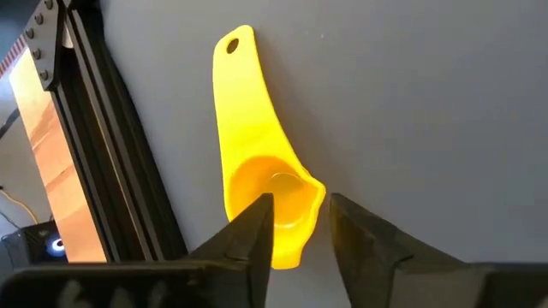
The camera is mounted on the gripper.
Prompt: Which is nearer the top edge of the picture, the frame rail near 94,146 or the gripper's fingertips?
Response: The frame rail near 94,146.

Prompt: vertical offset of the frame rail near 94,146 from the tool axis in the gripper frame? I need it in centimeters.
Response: Down 2.1cm.

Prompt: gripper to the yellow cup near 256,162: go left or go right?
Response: Left.

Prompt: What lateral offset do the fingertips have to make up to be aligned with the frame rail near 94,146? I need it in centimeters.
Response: Left 17.6cm.

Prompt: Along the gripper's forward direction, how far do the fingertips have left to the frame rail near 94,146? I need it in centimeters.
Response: 14.1cm.

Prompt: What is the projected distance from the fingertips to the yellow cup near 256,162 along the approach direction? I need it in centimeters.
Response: 4.0cm.

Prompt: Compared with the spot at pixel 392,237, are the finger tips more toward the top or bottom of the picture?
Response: Top.

